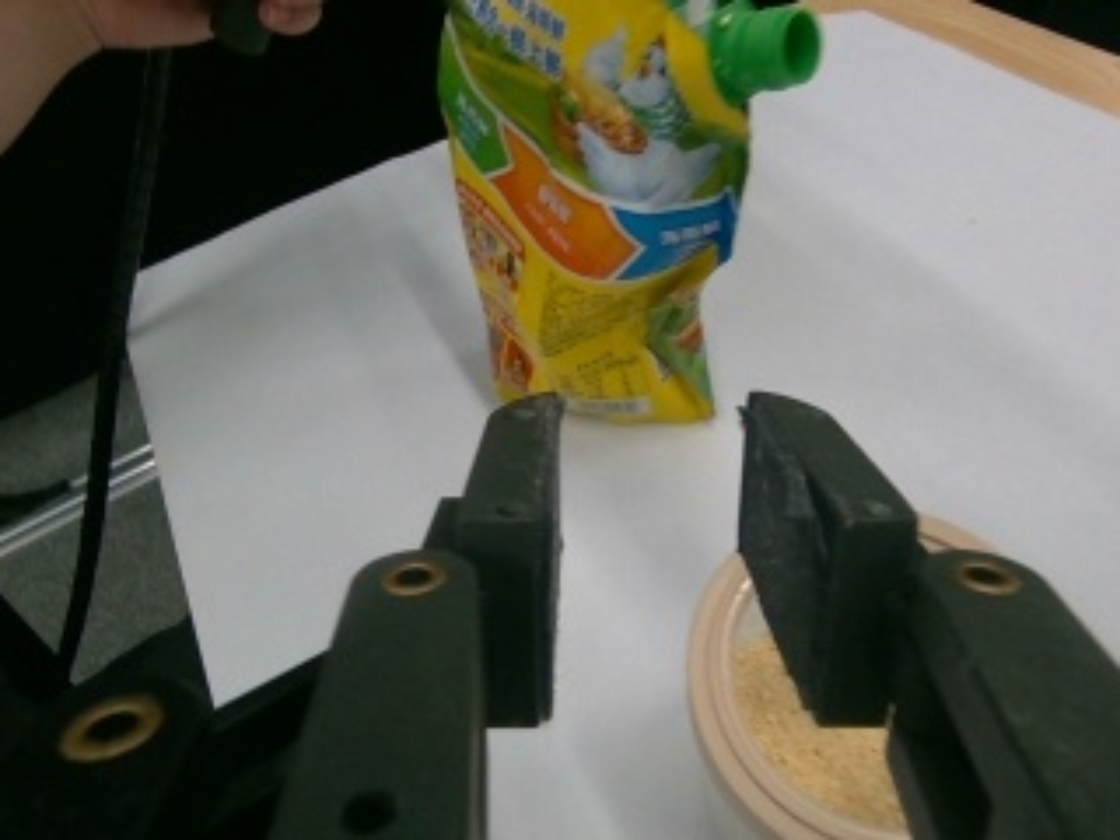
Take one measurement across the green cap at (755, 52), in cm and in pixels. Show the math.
Real span ≈ 2.5 cm
Edge pixels: (708, 52), (820, 52)
Span in pixels = 820 - 708 = 112 px
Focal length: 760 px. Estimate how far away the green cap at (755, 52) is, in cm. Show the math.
Depth = focal length * real span / span in pixels = 760 * 2.5 / 112 = 17.0 cm
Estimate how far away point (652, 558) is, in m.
0.283
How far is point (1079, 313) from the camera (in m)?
0.321
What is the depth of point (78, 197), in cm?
98.6
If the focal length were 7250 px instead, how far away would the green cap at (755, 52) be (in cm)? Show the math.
Depth = focal length * real span / span in pixels = 7250 * 2.5 / 112 = 161.8 cm
